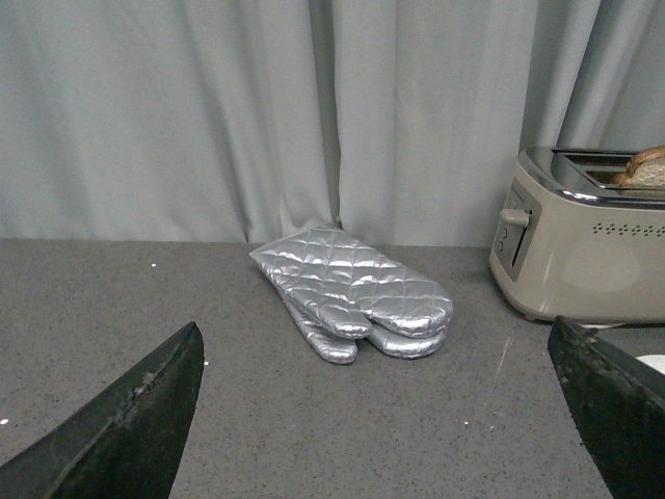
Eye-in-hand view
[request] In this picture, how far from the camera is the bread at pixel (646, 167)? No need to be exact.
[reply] 46 cm
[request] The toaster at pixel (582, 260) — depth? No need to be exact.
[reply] 46 cm
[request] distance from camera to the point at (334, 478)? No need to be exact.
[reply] 35 cm
